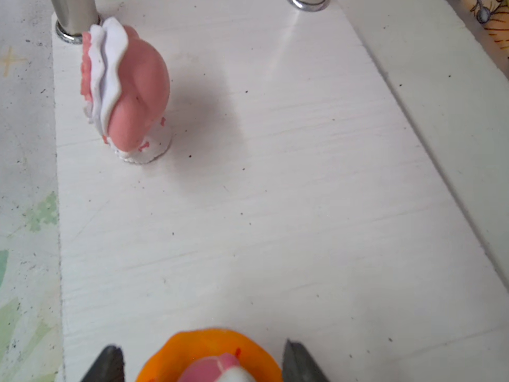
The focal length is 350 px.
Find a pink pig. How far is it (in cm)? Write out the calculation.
Pixel: (126, 79)
Edges: (80, 90), (169, 90)
Apparent size = 169 - 80 = 89 px
True size ≈ 3.7 cm
Distance = focal length * true size / apparent size = 350 * 3.7 / 89 = 14.6 cm
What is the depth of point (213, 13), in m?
0.242
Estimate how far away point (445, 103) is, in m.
0.298
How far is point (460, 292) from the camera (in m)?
0.162
